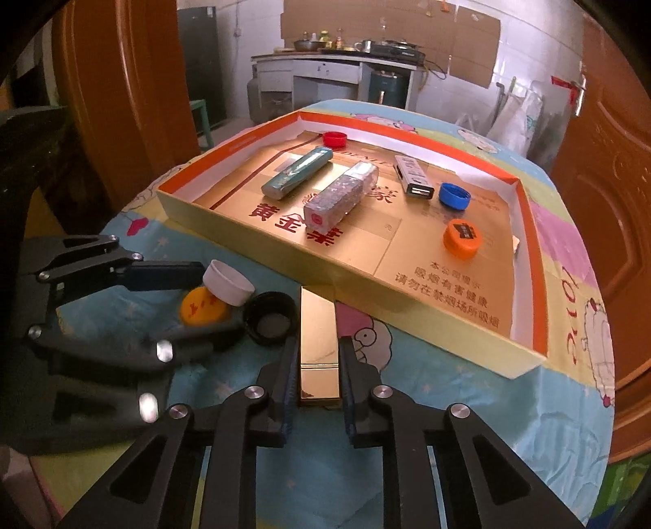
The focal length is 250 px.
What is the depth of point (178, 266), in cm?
13.5
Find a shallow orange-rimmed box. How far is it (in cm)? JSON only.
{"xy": [512, 351], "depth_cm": 9.6}
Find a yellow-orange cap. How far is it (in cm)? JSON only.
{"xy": [462, 237], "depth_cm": 15.9}
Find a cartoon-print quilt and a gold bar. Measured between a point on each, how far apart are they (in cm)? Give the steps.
Cartoon-print quilt: pixel (308, 487), depth ≈ 8.4 cm
Gold bar: pixel (320, 344), depth ≈ 11.3 cm
Gap across the image ≈ 6.4 cm
Depth gap = 11.3 - 8.4 = 2.9 cm
Total distance = sqrt(gap across the image^2 + depth gap^2) = sqrt(6.4^2 + 2.9^2) = 7.0 cm
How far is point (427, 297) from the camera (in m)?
0.15
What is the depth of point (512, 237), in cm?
17.9
